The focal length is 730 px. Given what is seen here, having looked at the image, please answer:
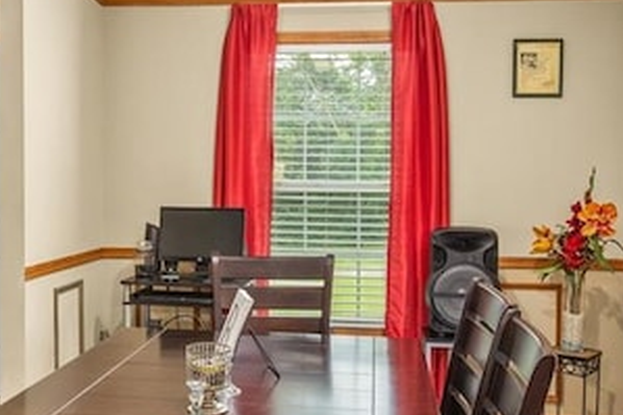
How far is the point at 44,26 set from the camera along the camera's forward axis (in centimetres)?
332

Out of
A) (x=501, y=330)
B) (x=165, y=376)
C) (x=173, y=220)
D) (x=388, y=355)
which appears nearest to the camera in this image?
(x=501, y=330)

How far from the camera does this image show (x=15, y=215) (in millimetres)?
3098

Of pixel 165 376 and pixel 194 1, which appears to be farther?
pixel 194 1

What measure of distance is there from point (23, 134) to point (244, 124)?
148 centimetres

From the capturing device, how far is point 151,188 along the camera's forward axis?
4.37m

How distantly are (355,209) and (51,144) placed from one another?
72.7 inches

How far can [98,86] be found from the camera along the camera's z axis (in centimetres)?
426

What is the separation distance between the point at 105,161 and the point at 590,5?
2920mm

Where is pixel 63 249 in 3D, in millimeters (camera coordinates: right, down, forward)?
(-1292, 217, 3668)

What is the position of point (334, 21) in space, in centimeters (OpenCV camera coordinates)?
(12, -109, 434)

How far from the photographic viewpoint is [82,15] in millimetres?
3913

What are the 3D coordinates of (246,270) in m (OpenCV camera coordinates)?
(-0.23, 0.22, 2.53)

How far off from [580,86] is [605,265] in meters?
1.06

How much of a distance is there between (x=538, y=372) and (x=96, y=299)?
3429 millimetres

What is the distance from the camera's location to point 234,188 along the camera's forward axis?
4278 millimetres

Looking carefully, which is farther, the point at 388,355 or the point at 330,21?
the point at 330,21

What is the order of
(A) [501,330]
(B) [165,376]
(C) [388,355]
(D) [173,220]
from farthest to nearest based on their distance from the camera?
(D) [173,220], (C) [388,355], (B) [165,376], (A) [501,330]

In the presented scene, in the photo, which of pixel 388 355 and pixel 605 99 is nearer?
pixel 388 355

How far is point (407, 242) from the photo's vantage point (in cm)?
425

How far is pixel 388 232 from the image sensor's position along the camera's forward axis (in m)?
4.36

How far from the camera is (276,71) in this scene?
4365mm

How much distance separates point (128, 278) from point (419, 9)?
2.28 m
